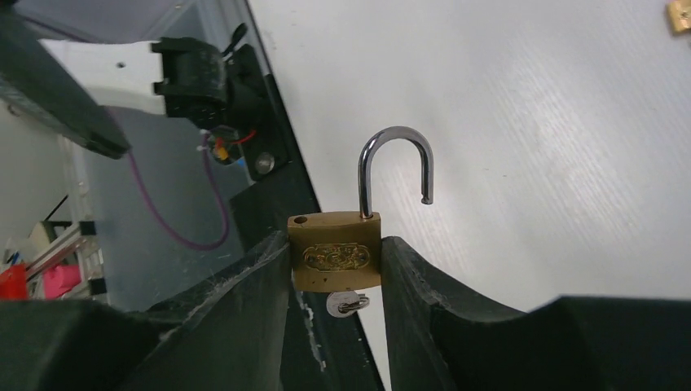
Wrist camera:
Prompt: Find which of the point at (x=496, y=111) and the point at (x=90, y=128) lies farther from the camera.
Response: the point at (x=496, y=111)

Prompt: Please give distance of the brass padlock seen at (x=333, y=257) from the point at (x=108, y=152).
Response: 0.081 meters

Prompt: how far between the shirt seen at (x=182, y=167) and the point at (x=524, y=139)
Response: not in view

